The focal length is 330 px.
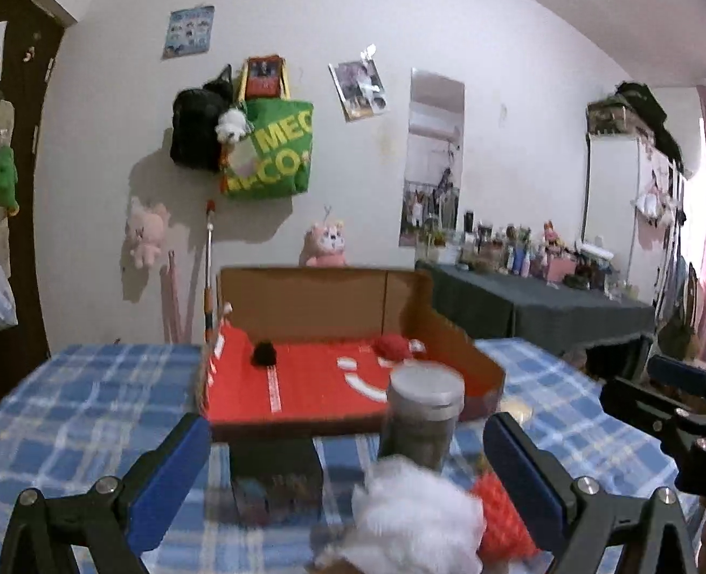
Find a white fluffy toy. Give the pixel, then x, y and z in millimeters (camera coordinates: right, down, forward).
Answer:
[410,534], at (34, 140, 148)

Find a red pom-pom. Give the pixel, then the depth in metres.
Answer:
(393,346), 0.530 metres

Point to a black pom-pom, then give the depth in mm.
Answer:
(264, 352), 470 mm

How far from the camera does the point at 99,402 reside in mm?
318

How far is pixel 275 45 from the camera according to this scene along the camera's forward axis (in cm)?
111.8

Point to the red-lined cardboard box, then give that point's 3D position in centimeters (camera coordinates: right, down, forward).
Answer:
[312, 393], at (-5.3, 13.9, 41.4)

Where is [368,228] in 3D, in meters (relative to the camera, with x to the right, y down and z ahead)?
(0.069, -0.257, 1.427)

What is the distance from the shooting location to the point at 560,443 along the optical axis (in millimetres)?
321

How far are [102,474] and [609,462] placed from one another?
563 mm

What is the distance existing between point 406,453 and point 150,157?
1.410 meters

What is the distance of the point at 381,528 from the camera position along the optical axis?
0.504ft

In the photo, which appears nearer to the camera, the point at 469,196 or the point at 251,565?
the point at 251,565

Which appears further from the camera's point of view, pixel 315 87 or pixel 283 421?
pixel 315 87

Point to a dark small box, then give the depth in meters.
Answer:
(275, 477), 0.196 meters

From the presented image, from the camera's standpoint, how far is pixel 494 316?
967mm

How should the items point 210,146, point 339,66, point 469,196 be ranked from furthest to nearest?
point 469,196
point 339,66
point 210,146

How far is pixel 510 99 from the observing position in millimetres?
1450

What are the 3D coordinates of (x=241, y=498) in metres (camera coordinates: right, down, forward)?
(-0.080, 0.150, 0.192)

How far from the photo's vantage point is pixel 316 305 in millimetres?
556

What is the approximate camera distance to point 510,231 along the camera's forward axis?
150.6 centimetres

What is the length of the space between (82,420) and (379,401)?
0.386 metres

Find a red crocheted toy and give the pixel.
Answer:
(501,523)

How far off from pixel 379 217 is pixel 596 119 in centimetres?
166.6
